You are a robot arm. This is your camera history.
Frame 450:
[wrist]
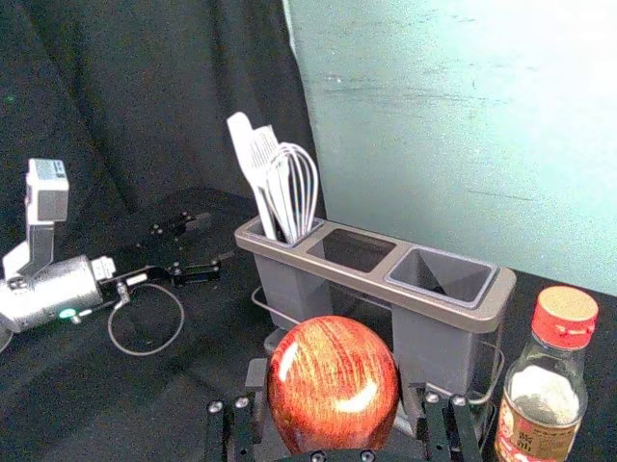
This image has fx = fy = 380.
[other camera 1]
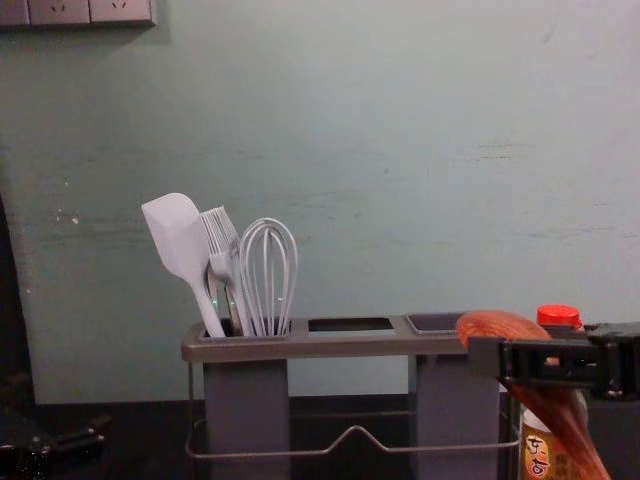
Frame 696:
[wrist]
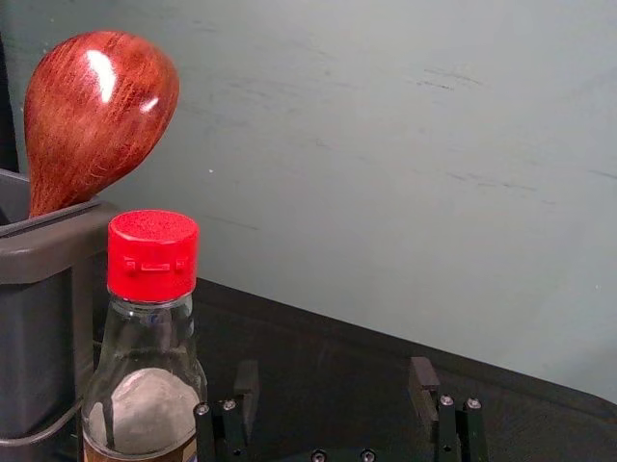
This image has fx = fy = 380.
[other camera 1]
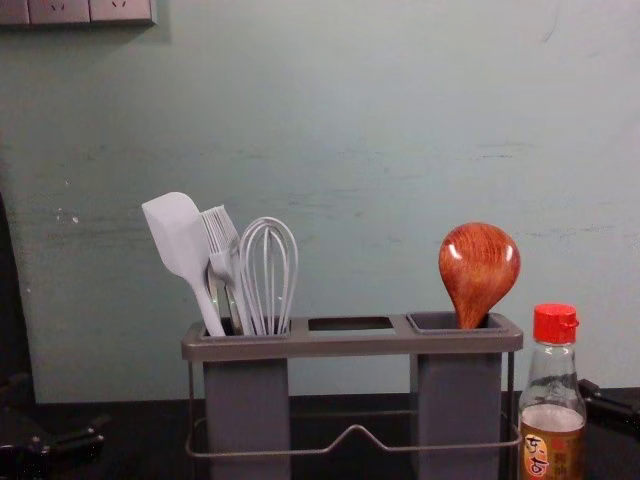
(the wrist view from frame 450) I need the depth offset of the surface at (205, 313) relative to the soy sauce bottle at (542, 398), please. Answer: 10.9 inches
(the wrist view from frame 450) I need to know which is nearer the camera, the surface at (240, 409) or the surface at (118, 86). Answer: the surface at (240, 409)
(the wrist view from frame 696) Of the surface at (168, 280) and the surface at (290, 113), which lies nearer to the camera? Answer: the surface at (168, 280)
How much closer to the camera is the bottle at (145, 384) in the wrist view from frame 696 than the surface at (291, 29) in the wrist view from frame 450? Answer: 29.7 inches
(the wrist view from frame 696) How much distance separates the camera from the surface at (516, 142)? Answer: 23.0 inches
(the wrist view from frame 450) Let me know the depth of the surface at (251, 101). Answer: 36.0 inches
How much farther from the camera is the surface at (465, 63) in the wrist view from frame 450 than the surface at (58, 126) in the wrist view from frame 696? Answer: 21.7 inches
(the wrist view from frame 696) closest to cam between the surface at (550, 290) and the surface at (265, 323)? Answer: the surface at (265, 323)
